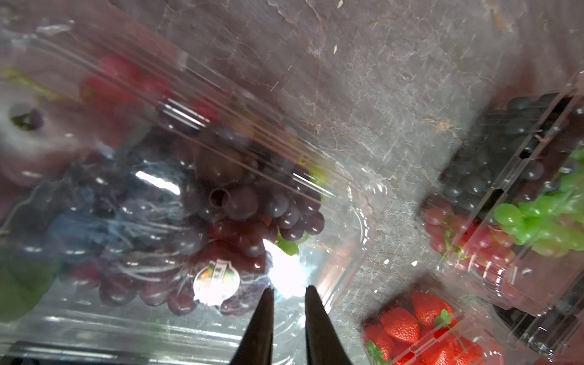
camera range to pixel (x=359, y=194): 21.7 cm.
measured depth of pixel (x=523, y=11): 20.2 cm.
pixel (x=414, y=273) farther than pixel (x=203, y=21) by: 14.2 cm.
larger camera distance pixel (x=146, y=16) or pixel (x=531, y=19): Pixel (x=531, y=19).
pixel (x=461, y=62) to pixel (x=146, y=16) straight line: 27.1 cm.
